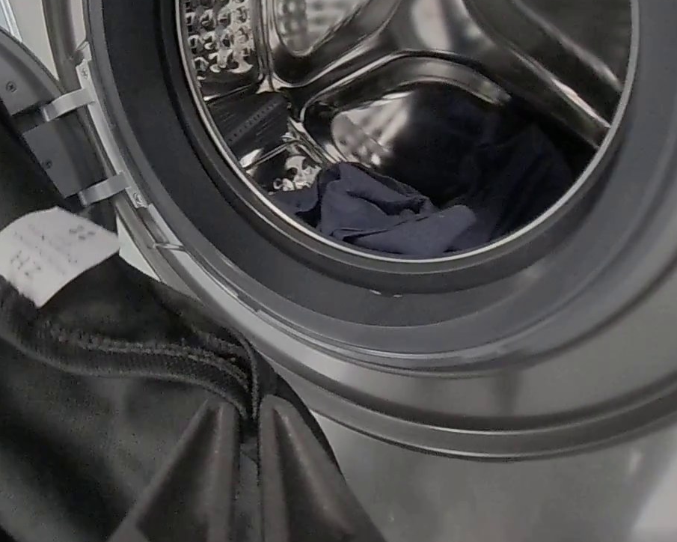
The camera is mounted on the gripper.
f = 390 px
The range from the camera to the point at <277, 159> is 49.2 cm.
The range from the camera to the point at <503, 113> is 37.6 cm.
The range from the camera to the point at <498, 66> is 34.5 cm.
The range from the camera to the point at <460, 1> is 31.9 cm.
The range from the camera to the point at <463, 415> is 21.2 cm.
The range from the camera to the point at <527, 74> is 33.8 cm.
